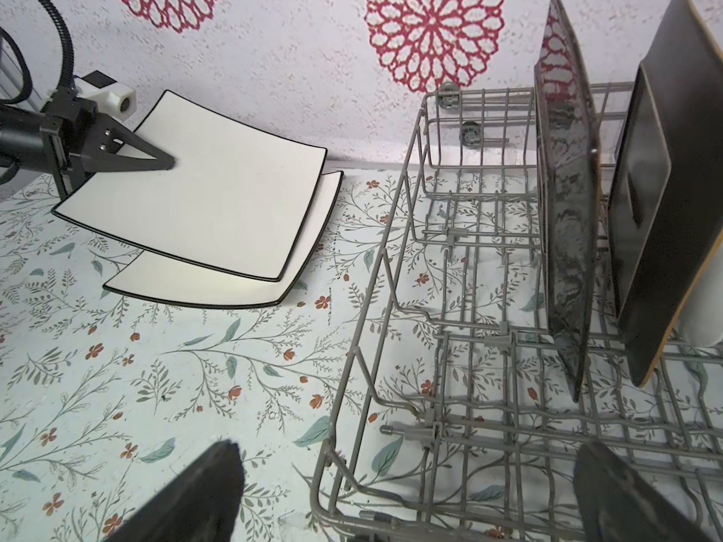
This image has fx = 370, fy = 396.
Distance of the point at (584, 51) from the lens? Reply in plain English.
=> The picture puts the point at (584, 51) at a depth of 15 inches.
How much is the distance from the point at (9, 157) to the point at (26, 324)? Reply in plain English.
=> The point at (26, 324) lies at a distance from the point at (9, 157) of about 7 inches.
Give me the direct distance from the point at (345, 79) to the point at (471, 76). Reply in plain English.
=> The straight-line distance between the point at (345, 79) and the point at (471, 76) is 7 inches.
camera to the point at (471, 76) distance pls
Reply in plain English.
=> The camera's distance to the point at (471, 76) comes out to 18 inches.
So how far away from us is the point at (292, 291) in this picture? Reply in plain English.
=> From where the picture was taken, the point at (292, 291) is about 16 inches away.
